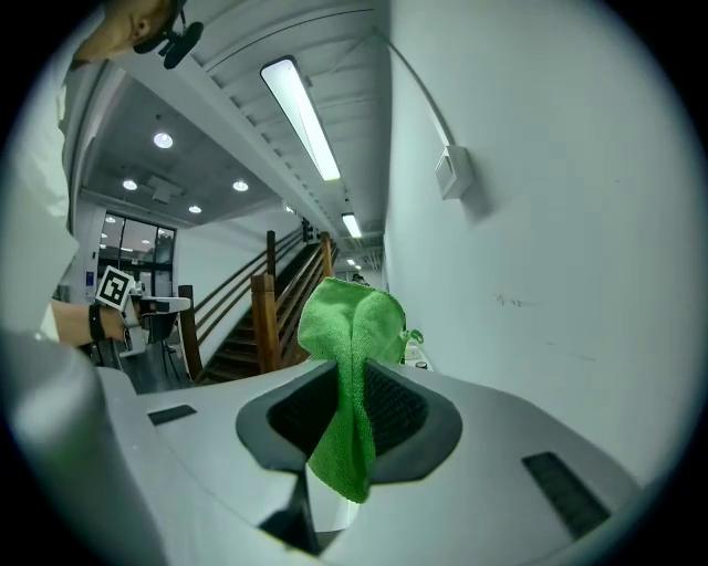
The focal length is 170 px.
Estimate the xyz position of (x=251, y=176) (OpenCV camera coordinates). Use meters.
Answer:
(-1.663, -1.683, 2.197)

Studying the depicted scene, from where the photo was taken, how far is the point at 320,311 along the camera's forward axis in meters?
0.130

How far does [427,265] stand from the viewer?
665mm

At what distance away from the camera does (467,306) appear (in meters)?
0.350

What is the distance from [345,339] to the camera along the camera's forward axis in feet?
0.372

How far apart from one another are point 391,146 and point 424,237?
93.6 centimetres

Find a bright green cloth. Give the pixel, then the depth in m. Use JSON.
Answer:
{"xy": [350, 364], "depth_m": 0.105}

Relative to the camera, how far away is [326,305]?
133mm

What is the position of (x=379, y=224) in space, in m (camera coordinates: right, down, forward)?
(0.603, -1.295, 3.786)

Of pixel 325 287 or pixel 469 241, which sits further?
pixel 469 241

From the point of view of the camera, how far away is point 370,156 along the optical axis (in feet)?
5.498

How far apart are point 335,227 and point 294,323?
2.574m

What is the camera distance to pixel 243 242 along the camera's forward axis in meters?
2.872

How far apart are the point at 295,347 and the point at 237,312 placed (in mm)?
1430

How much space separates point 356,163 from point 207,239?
2.451 m

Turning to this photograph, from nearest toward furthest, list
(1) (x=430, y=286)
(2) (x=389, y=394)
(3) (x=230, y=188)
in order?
(2) (x=389, y=394) < (1) (x=430, y=286) < (3) (x=230, y=188)

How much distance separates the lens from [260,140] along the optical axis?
3.786 ft

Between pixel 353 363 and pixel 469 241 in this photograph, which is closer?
pixel 353 363
